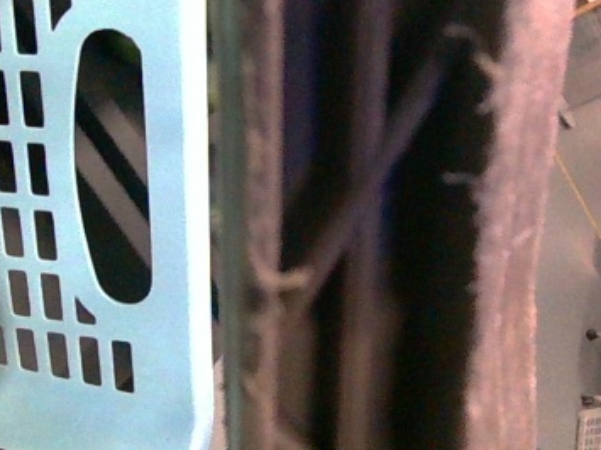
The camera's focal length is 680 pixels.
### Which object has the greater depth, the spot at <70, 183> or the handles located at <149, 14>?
spot at <70, 183>

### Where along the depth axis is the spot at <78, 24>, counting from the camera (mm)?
247

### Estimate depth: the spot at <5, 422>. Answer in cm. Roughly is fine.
29

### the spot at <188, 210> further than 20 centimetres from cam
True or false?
true

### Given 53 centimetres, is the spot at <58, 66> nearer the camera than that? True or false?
true

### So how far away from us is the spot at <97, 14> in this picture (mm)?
242

